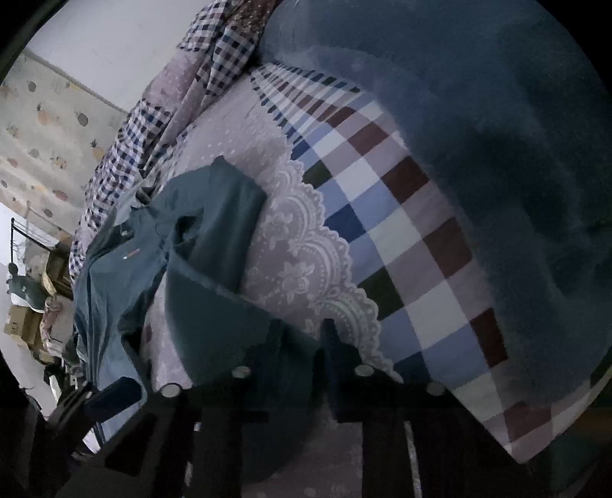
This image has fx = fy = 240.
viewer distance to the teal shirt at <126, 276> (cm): 39.9
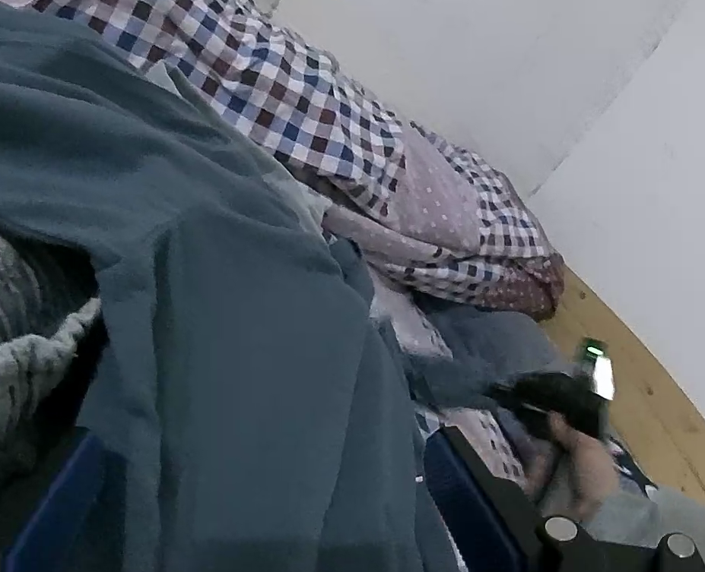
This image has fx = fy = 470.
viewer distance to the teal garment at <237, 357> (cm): 17.9
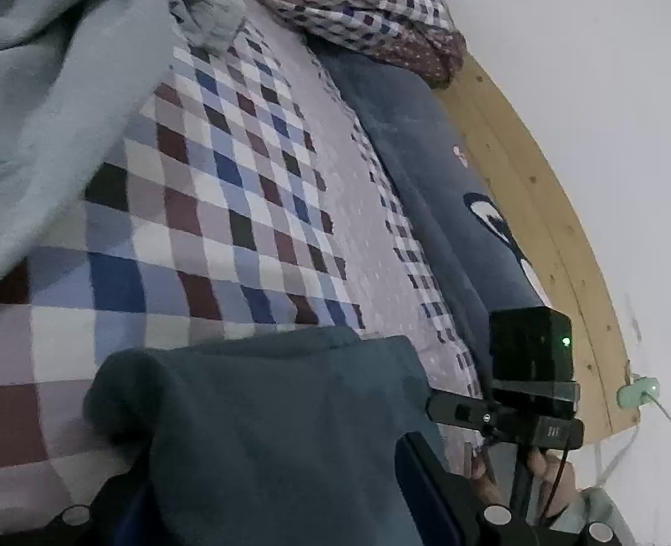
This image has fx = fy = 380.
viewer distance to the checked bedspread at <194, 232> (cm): 19.2
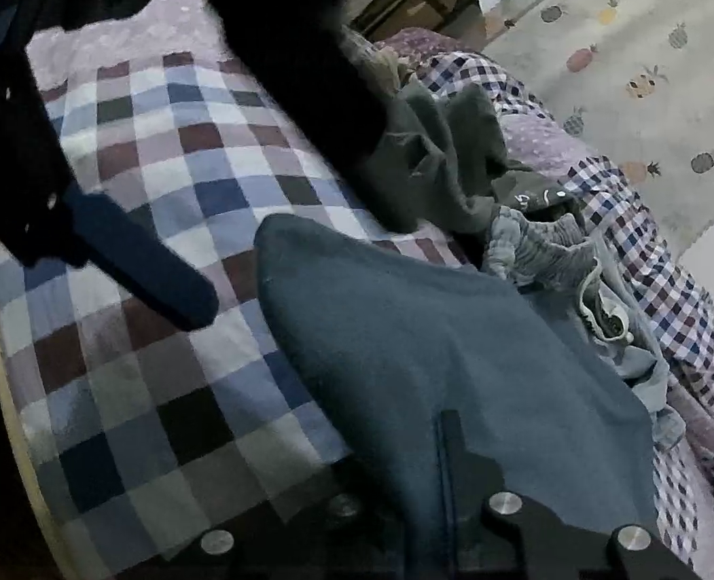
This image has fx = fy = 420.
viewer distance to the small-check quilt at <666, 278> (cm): 74.1
